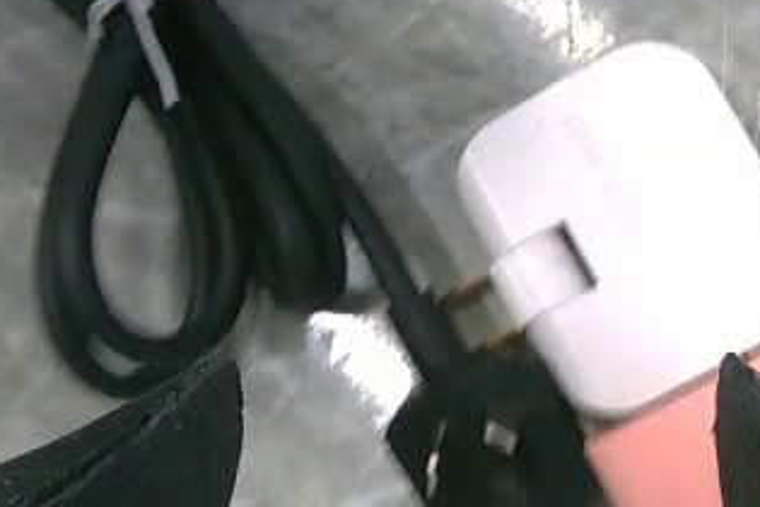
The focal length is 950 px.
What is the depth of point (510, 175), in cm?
19.1
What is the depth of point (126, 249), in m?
0.22
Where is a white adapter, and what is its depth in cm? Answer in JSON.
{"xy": [628, 213], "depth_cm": 18.6}
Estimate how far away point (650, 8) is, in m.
0.20
